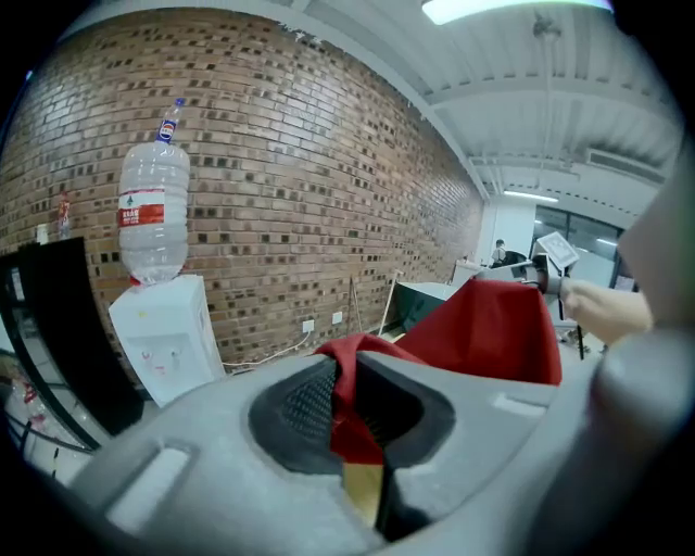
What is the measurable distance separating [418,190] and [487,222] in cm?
368.6

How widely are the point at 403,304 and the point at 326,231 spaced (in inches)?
40.93

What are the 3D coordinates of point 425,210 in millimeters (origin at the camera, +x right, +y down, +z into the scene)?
(864, -708, 1668)

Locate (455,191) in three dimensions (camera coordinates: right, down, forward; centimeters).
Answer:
(165.1, -125.5, 209.9)

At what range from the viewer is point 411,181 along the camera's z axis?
1.403 m

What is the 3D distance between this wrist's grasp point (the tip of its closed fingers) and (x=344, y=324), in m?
1.326

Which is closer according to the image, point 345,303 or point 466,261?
point 345,303

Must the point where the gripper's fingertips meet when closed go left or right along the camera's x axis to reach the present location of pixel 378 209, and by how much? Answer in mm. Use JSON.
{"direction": "right", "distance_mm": 238}

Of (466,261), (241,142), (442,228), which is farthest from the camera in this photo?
(466,261)

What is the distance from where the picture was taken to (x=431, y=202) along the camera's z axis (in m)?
1.721

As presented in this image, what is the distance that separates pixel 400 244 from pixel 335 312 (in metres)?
0.885

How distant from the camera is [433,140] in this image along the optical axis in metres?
1.474

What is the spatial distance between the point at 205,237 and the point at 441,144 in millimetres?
2542

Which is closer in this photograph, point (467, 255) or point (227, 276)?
point (227, 276)

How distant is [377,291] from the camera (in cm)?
152.5

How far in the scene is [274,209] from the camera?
2.619 feet

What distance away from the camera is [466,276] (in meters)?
2.760

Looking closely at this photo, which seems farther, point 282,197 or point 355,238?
point 355,238

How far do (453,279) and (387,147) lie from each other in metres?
2.753

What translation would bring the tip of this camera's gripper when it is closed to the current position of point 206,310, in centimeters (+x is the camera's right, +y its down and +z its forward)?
(-65.1, 11.4, 50.0)

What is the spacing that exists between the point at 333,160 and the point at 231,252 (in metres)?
0.803

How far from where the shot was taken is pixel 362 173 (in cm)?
105.8

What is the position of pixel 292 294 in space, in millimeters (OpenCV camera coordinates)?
(-347, 135, 1009)

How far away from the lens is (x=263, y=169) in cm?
70.1

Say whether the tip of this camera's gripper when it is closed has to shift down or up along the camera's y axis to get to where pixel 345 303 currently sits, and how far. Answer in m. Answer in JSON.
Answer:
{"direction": "down", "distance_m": 0.189}

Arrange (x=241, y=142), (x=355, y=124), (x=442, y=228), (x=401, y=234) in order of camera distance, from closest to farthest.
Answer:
1. (x=241, y=142)
2. (x=355, y=124)
3. (x=401, y=234)
4. (x=442, y=228)

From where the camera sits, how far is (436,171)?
1633 millimetres
